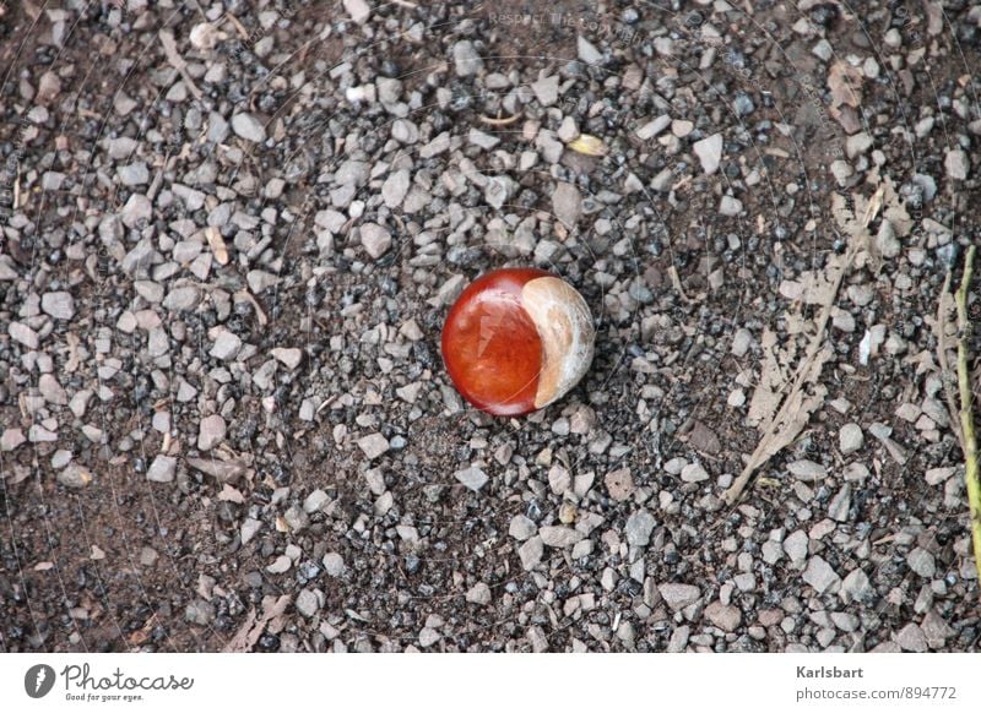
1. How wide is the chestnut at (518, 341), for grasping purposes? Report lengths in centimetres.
Best guess: 3.1 cm.
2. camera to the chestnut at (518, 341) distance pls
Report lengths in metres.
Its depth is about 0.288 m.
